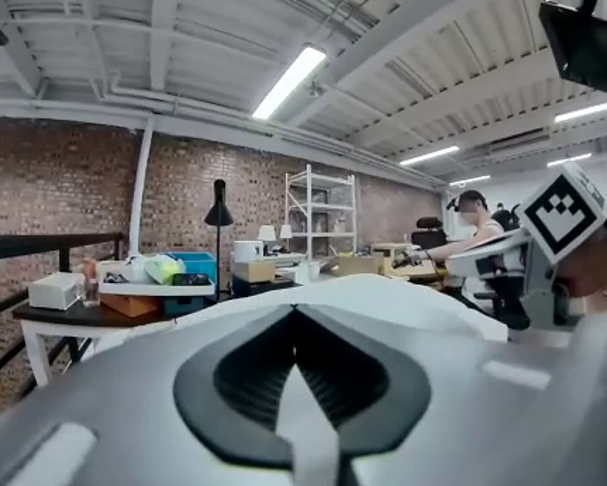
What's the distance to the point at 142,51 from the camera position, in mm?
1337 millimeters

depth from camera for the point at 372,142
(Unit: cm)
352.0 centimeters

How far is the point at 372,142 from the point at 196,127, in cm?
298.7 centimeters

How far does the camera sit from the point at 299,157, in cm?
348.8 centimeters

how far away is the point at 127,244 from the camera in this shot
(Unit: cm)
215.6 centimeters

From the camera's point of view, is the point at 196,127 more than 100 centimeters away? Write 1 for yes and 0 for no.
1

